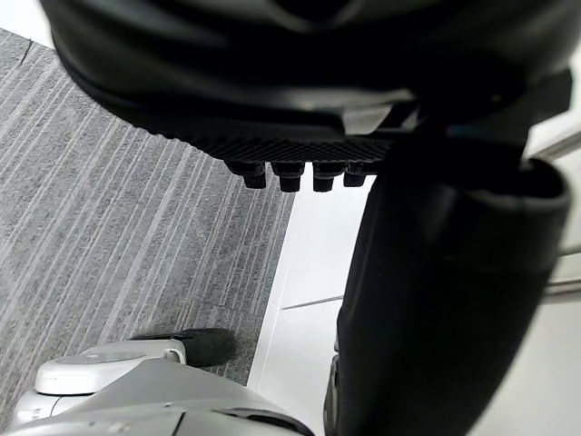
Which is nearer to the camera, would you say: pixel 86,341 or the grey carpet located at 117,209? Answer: pixel 86,341
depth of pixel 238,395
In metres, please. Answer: 0.163 metres
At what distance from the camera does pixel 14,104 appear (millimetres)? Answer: 556 millimetres
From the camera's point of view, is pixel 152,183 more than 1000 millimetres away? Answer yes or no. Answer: no
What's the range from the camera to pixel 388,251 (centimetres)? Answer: 5.8 centimetres
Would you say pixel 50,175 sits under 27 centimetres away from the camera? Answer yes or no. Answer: no
